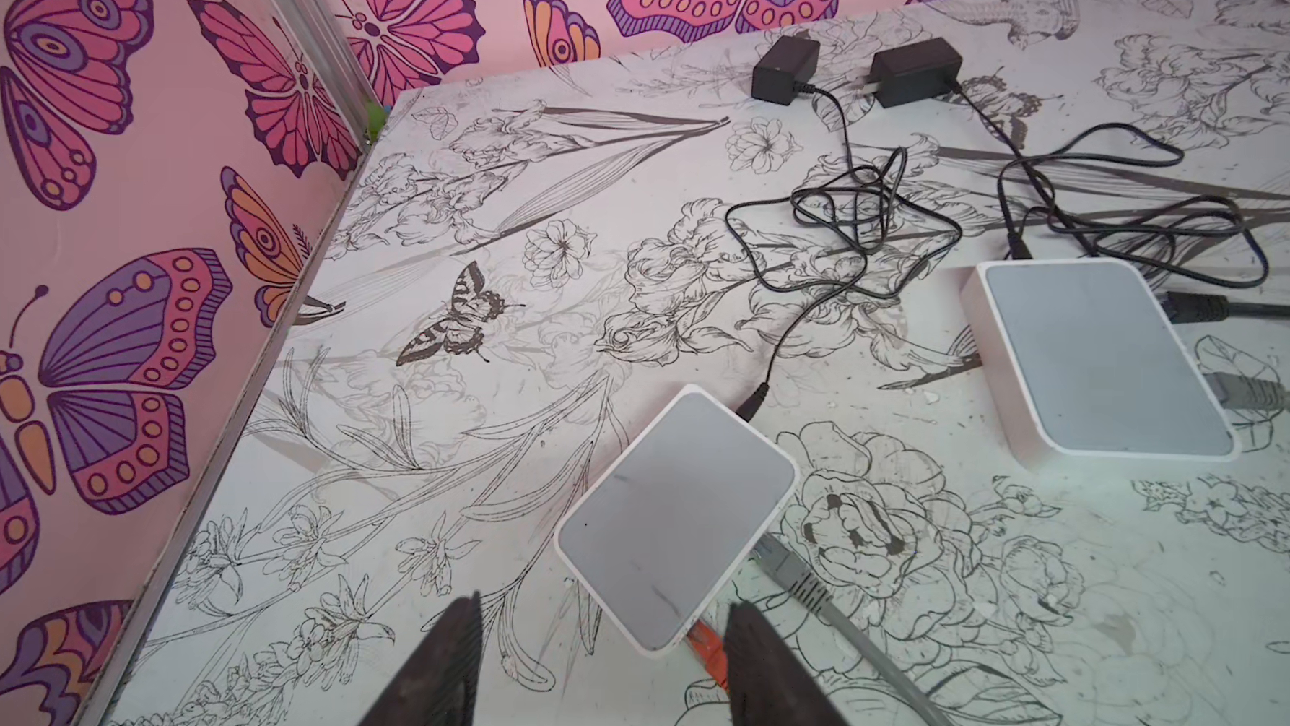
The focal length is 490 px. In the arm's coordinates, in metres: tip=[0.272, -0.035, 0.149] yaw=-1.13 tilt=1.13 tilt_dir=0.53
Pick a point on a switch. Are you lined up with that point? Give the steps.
Switch: pixel (673, 520)
Going straight down, the gripper lands at: (653, 695)
Error right in the picture ≈ 0.016 m
Error up in the picture ≈ 0.059 m
Picture right, in the arm's axes = (cos(yaw), sin(yaw)) = (cos(-1.13), sin(-1.13)) = (0.427, -0.904)
Picture up, in the arm's axes = (-sin(yaw), cos(yaw)) = (0.904, 0.427)
Move = error right × picture right + error up × picture up = 0.016 × (0.427, -0.904) + 0.059 × (0.904, 0.427) = (0.060, 0.011) m
Goal = tip + move = (0.272, -0.035) + (0.060, 0.011) = (0.332, -0.024) m
Length of the move = √(0.060² + 0.011²) = 0.061 m
Lined up (within 0.02 m)? 0.061 ≥ 0.02, so no
